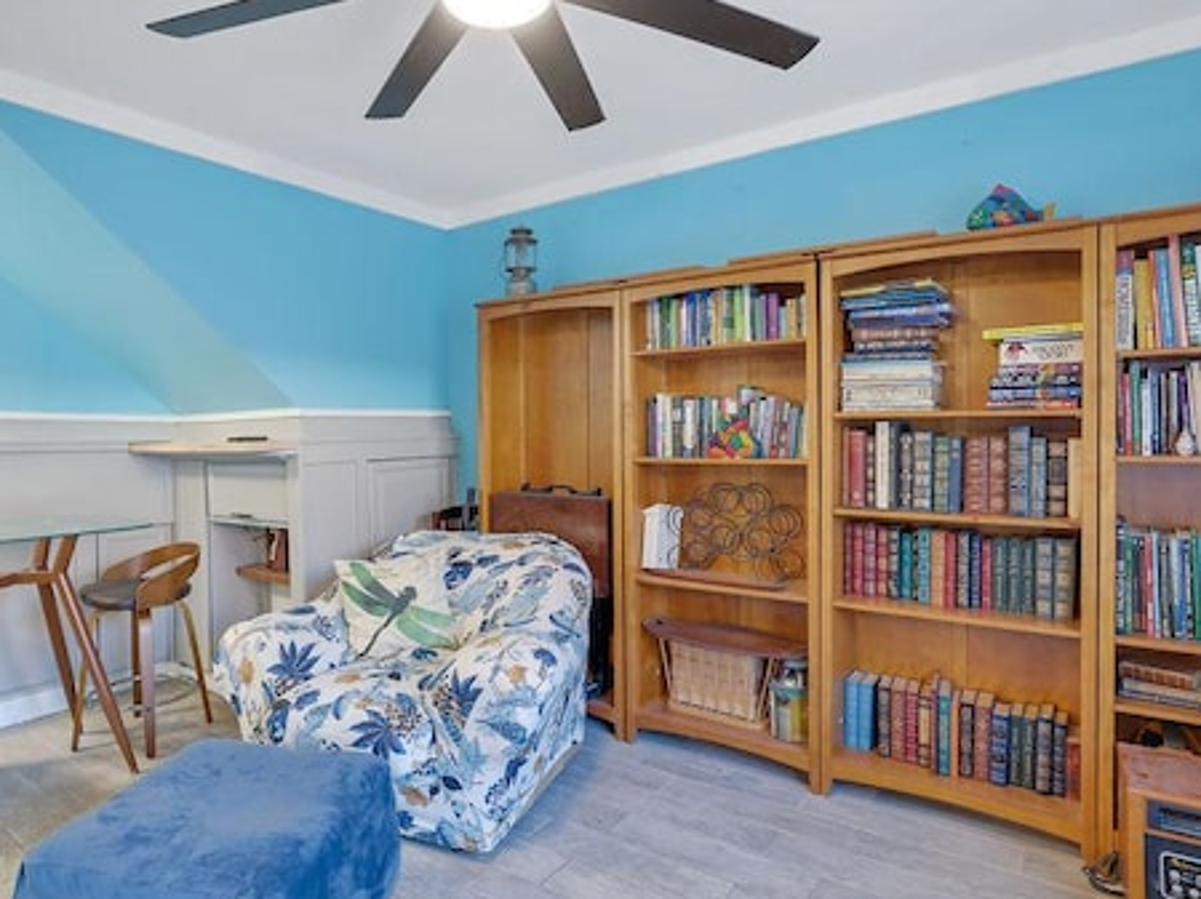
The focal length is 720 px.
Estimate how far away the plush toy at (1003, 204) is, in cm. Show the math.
Endpoints: (964, 221), (1053, 209)
Physical size ~ 27.7 cm
Apparent size = sqrt((1053 - 964)**2 + (221 - 209)**2) = 90 px
Depth = focal length * physical size / apparent size = 720 * 27.7 / 90 = 221.6 cm
